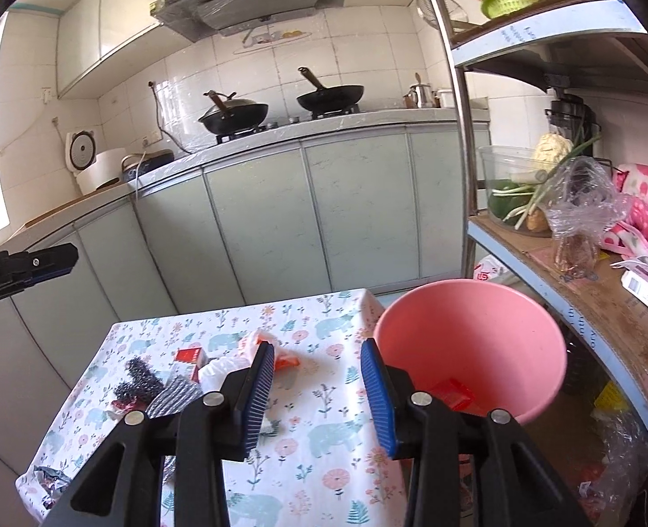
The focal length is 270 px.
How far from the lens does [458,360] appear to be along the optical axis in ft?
1.234

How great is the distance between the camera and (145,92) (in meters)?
1.215

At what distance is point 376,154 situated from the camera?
95.4 centimetres

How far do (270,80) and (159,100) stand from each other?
714 mm

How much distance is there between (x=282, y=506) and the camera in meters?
0.162

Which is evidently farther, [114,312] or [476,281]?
[114,312]

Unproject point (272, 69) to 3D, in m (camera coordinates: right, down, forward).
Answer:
(-0.280, -1.097, 1.245)

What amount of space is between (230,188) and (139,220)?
18.54 inches

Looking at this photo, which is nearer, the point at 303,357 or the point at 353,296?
the point at 303,357

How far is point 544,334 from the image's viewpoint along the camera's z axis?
9.51 inches

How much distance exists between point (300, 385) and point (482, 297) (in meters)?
0.265

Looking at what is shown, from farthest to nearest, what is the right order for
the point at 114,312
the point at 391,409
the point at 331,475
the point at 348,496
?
the point at 114,312 → the point at 331,475 → the point at 348,496 → the point at 391,409

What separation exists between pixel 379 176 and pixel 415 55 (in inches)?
38.66

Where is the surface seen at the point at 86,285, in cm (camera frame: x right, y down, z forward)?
(-80.0, 6.2, 66.6)

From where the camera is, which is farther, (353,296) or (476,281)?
(353,296)

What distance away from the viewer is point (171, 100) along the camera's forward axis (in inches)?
49.94

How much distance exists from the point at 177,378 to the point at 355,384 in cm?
21.4

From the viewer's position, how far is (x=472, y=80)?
2.856 ft

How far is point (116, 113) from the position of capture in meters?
1.236

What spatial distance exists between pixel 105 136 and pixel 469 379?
2242 millimetres

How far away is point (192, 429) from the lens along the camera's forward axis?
0.190ft

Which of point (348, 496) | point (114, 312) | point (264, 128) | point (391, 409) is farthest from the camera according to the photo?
point (264, 128)

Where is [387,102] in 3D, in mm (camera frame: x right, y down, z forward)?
(365, -917, 1344)
